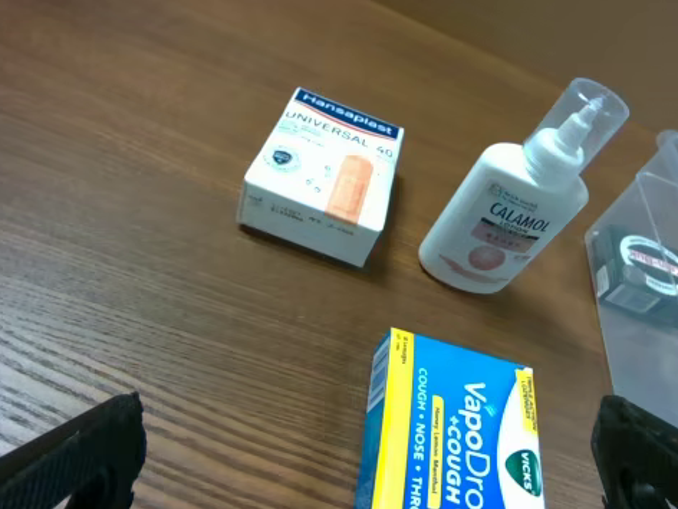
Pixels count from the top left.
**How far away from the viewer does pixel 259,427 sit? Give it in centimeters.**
21.2 cm.

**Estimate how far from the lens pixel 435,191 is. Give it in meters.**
Roughly 0.356 m.

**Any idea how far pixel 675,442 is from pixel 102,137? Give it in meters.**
About 0.317 m, straight-line.

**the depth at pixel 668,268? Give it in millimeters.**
Looks like 261 mm.

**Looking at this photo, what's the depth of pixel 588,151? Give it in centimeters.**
Somewhere near 21.6 cm.

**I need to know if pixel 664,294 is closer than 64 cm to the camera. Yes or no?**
yes

